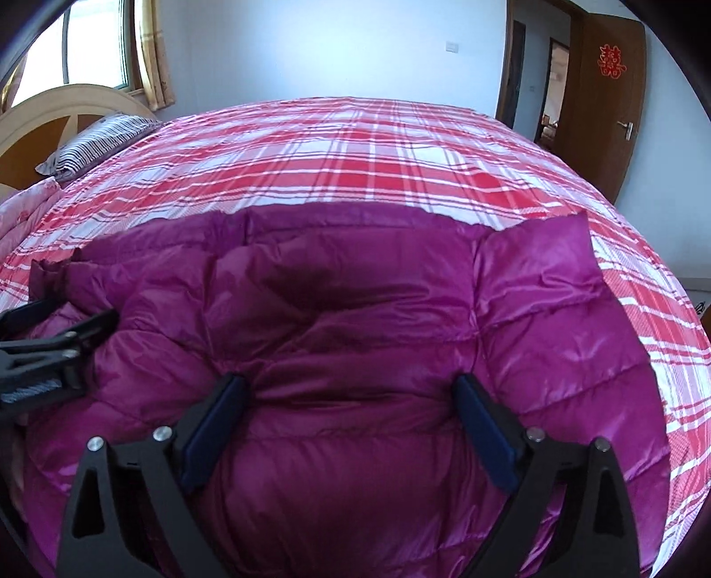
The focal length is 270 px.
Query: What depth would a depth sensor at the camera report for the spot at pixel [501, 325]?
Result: 10.6 centimetres
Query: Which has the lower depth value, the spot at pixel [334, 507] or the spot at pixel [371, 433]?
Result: the spot at pixel [334, 507]
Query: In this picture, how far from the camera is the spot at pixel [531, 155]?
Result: 42.1 centimetres
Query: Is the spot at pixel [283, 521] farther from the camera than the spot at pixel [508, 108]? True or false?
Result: false
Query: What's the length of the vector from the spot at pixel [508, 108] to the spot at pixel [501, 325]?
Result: 390.3 centimetres
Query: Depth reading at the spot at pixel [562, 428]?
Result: 7.6 centimetres
